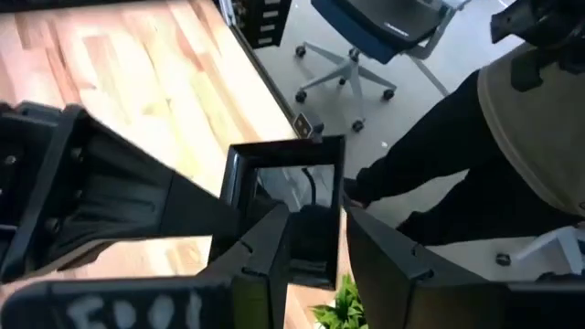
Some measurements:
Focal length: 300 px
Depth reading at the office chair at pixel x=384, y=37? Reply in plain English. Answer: From where the picture was taken, the office chair at pixel x=384, y=37 is about 1264 millimetres away.
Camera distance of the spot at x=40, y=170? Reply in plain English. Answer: From where the picture was taken, the spot at x=40, y=170 is about 94 millimetres away.
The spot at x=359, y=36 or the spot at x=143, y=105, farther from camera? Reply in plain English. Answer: Comparing the spot at x=143, y=105 and the spot at x=359, y=36, the more distant object is the spot at x=359, y=36.
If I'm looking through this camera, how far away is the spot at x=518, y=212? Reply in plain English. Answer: Judging by eye, the spot at x=518, y=212 is 737 millimetres from the camera.
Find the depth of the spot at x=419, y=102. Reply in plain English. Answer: The estimated depth of the spot at x=419, y=102 from the camera is 1988 millimetres.
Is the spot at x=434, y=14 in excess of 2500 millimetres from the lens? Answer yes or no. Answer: no
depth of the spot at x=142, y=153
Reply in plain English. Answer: Along the camera's viewing axis, the spot at x=142, y=153 is 121 millimetres out.
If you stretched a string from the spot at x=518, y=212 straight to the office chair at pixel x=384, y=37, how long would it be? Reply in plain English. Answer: The 3D distance between the spot at x=518, y=212 and the office chair at pixel x=384, y=37 comes to 870 millimetres.
